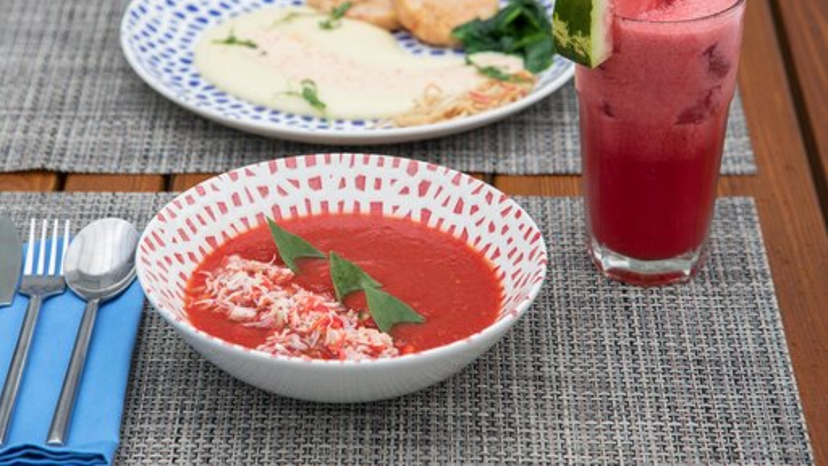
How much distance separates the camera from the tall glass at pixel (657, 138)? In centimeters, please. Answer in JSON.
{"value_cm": 106.3}
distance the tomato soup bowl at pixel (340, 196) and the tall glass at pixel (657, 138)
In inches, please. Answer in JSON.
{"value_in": 6.3}
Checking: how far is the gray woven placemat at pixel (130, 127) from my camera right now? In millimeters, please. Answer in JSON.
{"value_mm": 1258}
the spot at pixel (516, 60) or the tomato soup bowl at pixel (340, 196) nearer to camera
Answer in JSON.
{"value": "tomato soup bowl at pixel (340, 196)"}
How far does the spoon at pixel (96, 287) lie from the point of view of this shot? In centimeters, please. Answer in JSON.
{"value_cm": 109.2}
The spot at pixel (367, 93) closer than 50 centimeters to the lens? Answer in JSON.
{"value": false}
